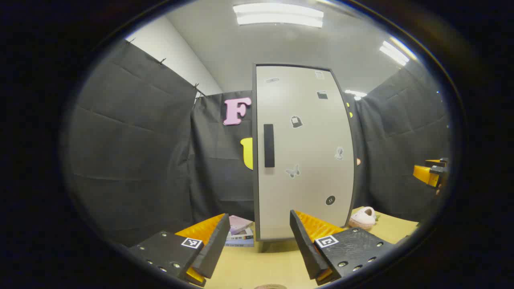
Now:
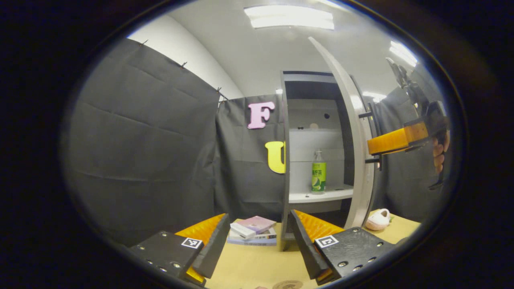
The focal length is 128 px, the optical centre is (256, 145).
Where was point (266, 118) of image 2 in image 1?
[242, 114]
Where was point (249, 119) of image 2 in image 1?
[225, 115]
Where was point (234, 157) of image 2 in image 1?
[209, 154]
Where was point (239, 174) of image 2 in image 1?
[214, 172]
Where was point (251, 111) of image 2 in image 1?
[227, 107]
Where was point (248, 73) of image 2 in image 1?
[229, 70]
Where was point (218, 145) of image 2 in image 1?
[193, 143]
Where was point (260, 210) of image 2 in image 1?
[237, 209]
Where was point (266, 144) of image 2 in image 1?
[242, 141]
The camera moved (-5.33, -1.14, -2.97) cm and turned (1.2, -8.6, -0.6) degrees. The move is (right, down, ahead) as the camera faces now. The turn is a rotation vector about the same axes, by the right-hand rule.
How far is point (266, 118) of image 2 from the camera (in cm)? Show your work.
Match in image 1: (242, 114)
Lens distortion: too large to triangulate
Depth ~ 134.6 cm
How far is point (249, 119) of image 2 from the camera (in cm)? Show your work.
Match in image 1: (225, 115)
Lens distortion: too large to triangulate
Depth ~ 138.9 cm
